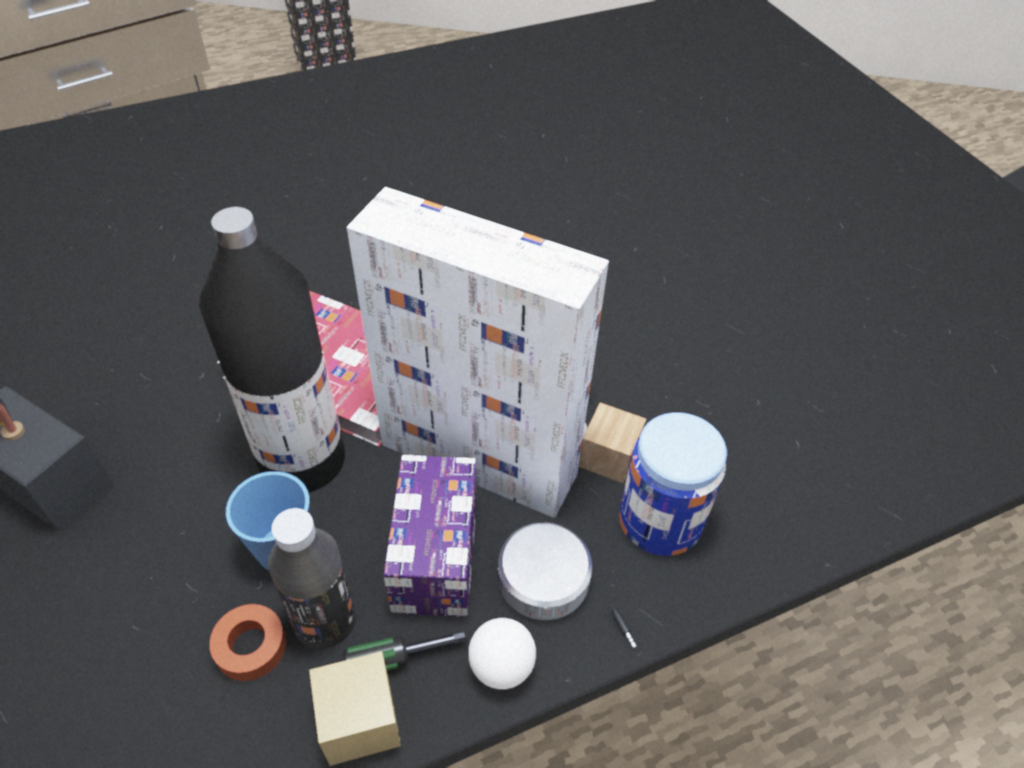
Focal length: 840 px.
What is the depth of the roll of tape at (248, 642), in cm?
75.7
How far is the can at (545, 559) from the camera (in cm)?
76.1
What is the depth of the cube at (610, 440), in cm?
85.3
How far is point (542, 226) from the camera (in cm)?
111.4
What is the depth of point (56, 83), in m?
1.768
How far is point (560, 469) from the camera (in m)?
0.763
